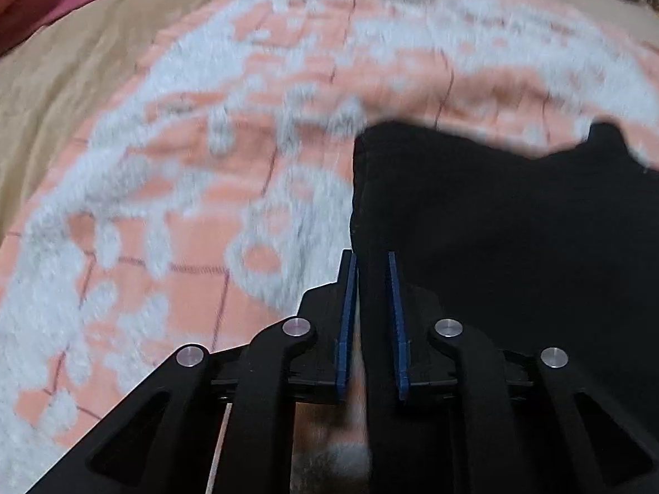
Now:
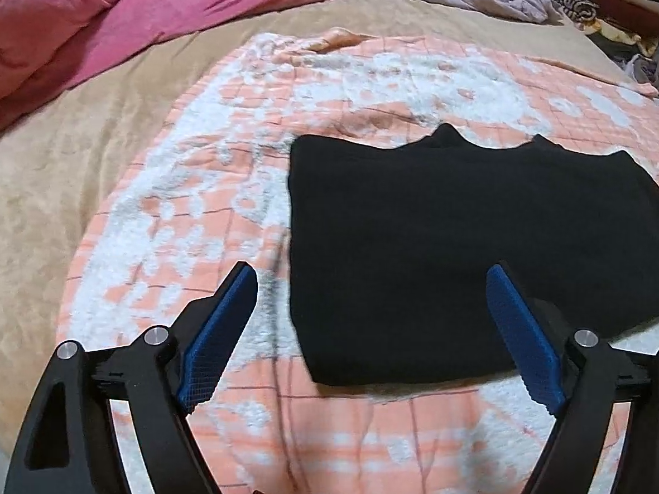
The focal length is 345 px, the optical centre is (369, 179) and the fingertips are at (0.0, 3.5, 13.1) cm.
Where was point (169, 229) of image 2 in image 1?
[109, 289]
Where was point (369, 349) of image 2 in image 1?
out of view
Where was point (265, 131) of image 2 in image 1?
[306, 92]
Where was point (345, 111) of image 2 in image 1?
[451, 72]
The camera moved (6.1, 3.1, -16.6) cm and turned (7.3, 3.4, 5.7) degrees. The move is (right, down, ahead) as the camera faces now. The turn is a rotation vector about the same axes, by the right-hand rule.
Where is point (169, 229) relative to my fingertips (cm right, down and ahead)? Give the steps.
Match in image 1: (109, 289)
Lens distortion: too large to triangulate
Estimated depth ≈ 26.7 cm
Right of the camera ≈ -17.8 cm
Down from the camera ≈ 4.4 cm
Offset = (right, down, depth) − fingertips = (-17.8, 4.4, 26.7) − (0.0, 3.5, 13.1) = (-17.8, 0.9, 13.6) cm
Would closing now pinch that exact spot? no
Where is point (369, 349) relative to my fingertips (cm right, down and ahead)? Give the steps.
Match in image 1: out of view, so can't triangulate
Estimated depth ≈ 19.4 cm
Right of the camera ≈ 0.0 cm
Down from the camera ≈ 10.5 cm
Offset = (right, down, depth) − fingertips = (0.0, 10.5, 19.4) − (0.0, 3.5, 13.1) = (0.0, 7.0, 6.3) cm
Would closing now pinch that exact spot? no
